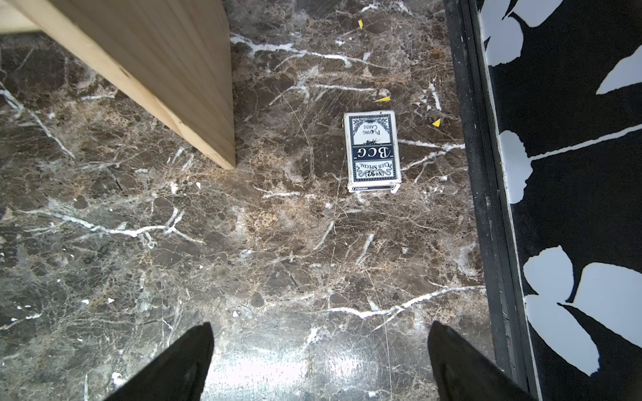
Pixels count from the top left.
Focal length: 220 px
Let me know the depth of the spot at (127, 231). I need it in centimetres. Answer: 28.1 centimetres
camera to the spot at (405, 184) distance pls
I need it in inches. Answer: 11.8 inches
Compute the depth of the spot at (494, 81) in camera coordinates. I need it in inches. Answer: 14.5 inches
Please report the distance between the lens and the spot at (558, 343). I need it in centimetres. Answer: 29.5 centimetres
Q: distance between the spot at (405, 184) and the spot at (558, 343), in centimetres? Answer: 27.9 centimetres
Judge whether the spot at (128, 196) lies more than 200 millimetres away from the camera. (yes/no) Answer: Yes
